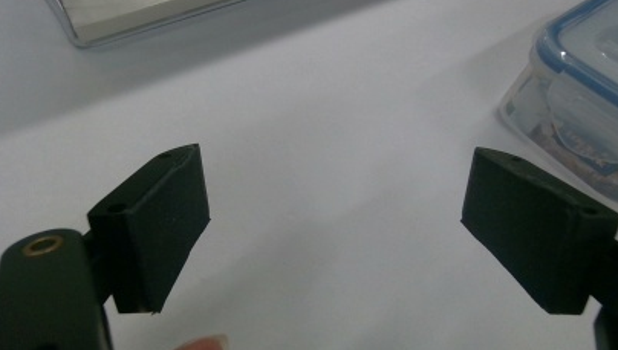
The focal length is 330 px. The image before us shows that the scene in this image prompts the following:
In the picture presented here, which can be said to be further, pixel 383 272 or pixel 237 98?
pixel 237 98

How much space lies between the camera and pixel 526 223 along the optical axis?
8.1 centimetres

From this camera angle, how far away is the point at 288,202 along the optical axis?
152 mm

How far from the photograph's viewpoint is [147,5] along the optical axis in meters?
0.198

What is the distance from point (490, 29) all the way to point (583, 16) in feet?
0.271

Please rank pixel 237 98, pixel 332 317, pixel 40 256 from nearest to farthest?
pixel 40 256, pixel 332 317, pixel 237 98

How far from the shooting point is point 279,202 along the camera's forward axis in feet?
0.496

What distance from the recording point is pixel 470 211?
103 mm

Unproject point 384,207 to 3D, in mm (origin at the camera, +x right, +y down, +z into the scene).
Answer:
(35, 15, 153)

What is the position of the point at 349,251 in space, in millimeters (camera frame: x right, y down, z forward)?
(17, 33, 142)

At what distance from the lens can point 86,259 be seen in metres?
0.062

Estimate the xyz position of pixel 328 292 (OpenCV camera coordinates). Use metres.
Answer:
(0.008, 0.047, 0.133)

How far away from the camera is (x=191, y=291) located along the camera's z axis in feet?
0.422

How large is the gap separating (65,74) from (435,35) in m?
0.223

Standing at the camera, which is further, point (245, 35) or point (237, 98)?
point (245, 35)

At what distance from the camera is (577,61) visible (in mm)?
131

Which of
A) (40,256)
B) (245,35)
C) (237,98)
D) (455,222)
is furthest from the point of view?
(245,35)

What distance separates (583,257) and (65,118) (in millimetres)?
210

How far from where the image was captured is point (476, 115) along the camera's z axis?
0.185 meters

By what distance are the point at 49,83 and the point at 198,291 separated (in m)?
0.143

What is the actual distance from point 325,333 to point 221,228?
6.0 cm

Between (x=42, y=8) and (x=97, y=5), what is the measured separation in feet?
0.127

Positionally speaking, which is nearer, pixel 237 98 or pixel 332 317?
pixel 332 317
